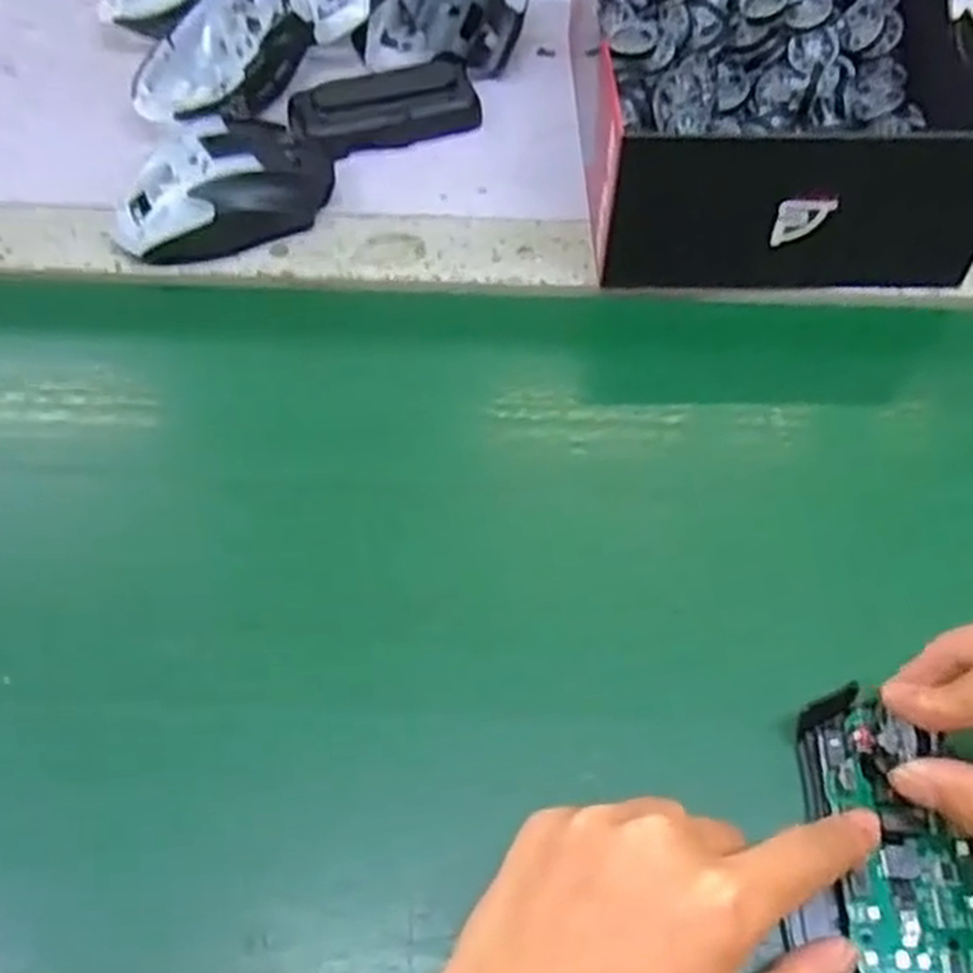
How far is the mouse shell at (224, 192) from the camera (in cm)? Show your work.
Endpoints: (115, 233), (332, 161)
Actual size ≈ 12.0 cm
Size in pixels = √((332 − 115)² + (233 − 161)²) = 229 px
Focal length ≈ 950 px
Distance from the camera = focal length × actual size ÷ size in pixels = 950 × 12.0 ÷ 229 = 49.8 cm
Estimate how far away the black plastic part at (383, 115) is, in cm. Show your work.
Endpoints: (290, 129), (476, 92)
Actual size ≈ 10.9 cm
Size in pixels = √((476 − 290)² + (129 − 92)²) = 190 px
Distance from the camera = focal length × actual size ÷ size in pixels = 950 × 10.9 ÷ 190 = 54.5 cm
